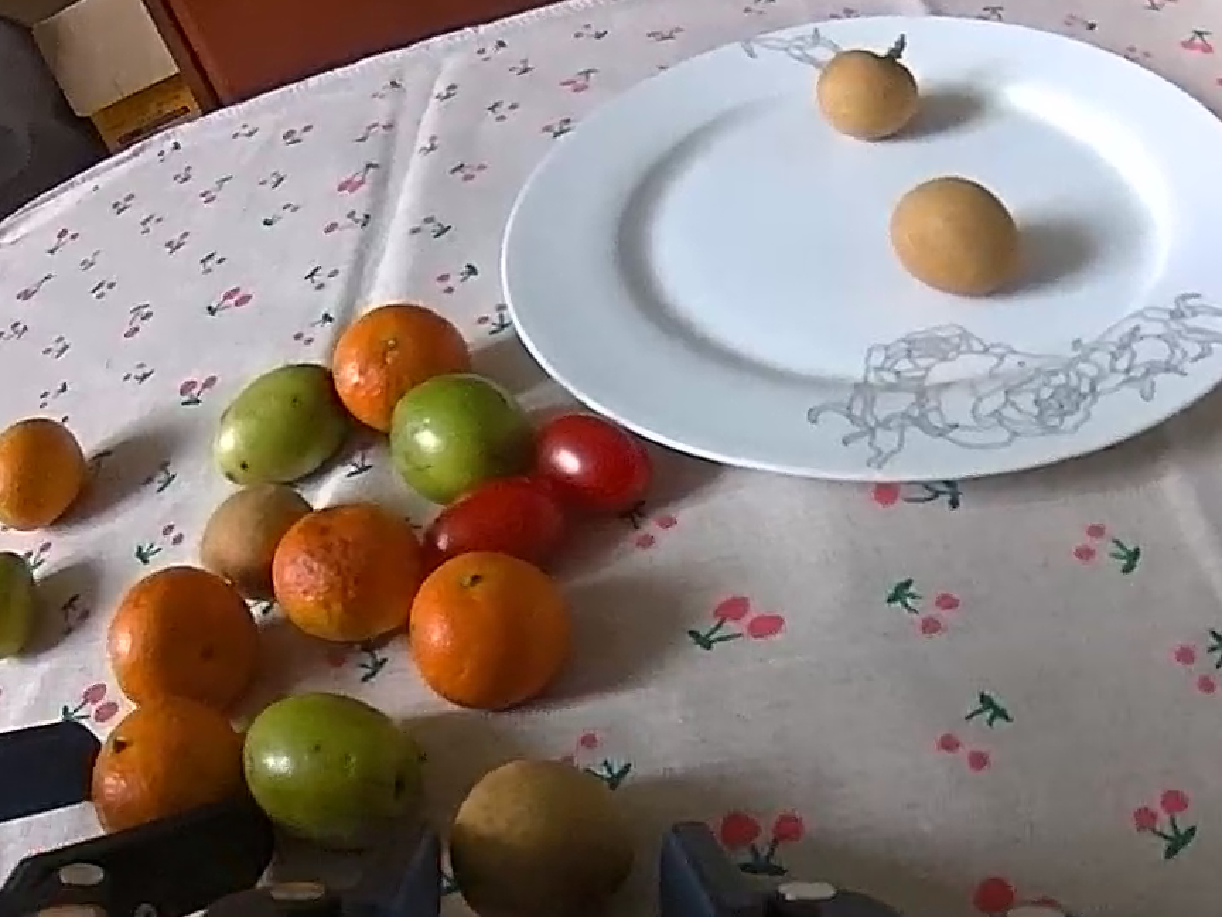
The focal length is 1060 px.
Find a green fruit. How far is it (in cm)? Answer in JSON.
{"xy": [335, 773], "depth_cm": 17.8}
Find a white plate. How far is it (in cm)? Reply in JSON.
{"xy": [705, 282], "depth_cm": 25.3}
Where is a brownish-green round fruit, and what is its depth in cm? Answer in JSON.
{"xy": [540, 844], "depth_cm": 14.7}
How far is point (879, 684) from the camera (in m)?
0.178
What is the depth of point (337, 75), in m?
0.406
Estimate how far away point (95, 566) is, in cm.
26.6
